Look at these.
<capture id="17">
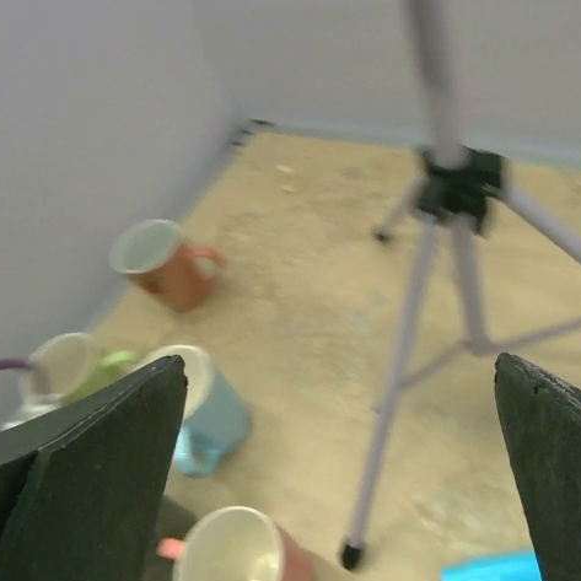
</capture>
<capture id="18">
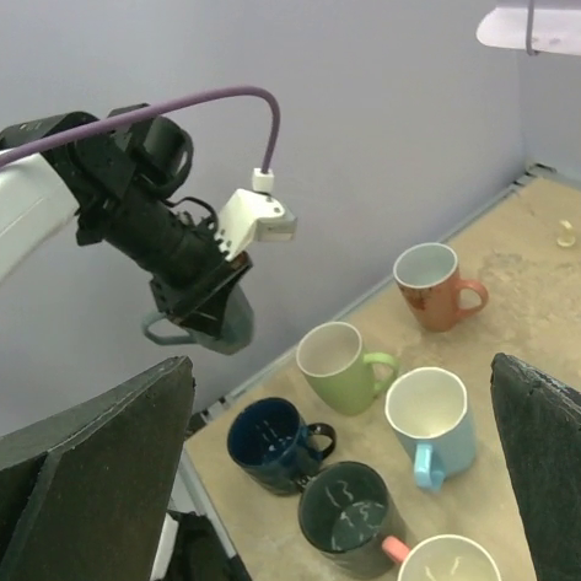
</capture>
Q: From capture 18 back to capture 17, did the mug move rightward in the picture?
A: no
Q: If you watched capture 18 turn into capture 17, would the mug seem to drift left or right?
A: left
